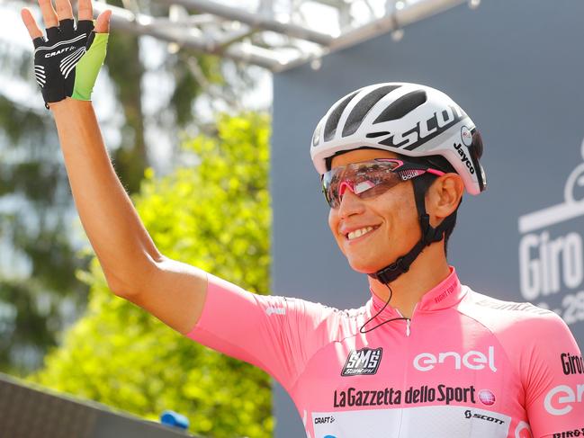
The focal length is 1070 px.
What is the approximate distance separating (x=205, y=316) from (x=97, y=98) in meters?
19.1

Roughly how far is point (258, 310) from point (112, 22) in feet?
14.6

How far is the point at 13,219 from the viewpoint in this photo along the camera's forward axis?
878 inches

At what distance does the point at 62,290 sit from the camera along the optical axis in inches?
853

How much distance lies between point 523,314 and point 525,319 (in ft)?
0.10

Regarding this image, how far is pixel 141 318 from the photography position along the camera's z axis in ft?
42.9

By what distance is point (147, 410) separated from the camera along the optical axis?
1409 cm

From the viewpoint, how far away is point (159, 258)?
2.49 metres

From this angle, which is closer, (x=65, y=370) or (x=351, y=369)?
(x=351, y=369)

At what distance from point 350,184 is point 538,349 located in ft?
1.90

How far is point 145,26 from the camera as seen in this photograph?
673cm

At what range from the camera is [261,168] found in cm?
1283

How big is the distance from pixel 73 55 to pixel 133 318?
35.7 ft

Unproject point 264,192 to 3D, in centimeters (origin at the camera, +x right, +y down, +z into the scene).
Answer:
(-32, -30, 1242)

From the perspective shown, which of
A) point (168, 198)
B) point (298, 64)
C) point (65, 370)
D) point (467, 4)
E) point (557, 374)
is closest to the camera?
point (557, 374)

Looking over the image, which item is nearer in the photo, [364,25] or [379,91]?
[379,91]

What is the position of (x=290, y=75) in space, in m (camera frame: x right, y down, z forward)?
(-0.01, -0.93, 6.91)

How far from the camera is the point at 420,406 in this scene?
7.88 feet

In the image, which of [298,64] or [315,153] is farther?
[298,64]

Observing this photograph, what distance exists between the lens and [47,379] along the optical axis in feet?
55.7

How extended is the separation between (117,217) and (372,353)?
2.24 ft

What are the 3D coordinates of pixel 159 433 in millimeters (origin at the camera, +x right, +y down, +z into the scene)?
(-552, 894, 4484)

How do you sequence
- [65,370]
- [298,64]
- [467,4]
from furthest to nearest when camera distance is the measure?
[65,370]
[298,64]
[467,4]
